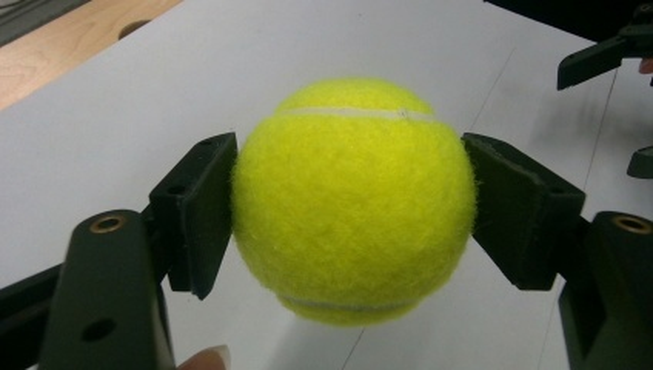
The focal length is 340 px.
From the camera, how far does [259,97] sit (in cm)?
27.1

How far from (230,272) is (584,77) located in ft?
0.93

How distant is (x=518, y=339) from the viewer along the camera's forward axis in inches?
7.54

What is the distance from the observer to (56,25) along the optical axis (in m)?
0.34

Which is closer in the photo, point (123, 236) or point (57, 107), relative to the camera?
point (123, 236)

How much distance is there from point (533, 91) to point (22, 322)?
1.195 feet

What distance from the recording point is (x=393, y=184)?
0.195ft

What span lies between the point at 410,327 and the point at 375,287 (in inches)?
5.77

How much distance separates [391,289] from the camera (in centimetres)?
6.4

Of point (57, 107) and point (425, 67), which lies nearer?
point (57, 107)

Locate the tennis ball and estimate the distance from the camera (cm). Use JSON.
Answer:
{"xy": [353, 202], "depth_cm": 5.9}

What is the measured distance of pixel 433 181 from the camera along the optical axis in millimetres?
63

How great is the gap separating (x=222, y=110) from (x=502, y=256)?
0.755ft

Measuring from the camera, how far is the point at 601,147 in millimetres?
275

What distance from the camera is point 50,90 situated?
260 millimetres

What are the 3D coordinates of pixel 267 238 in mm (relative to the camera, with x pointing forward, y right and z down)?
(65, -12, 10)

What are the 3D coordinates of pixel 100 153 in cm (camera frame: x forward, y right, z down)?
(23.3, -15.8, -2.2)
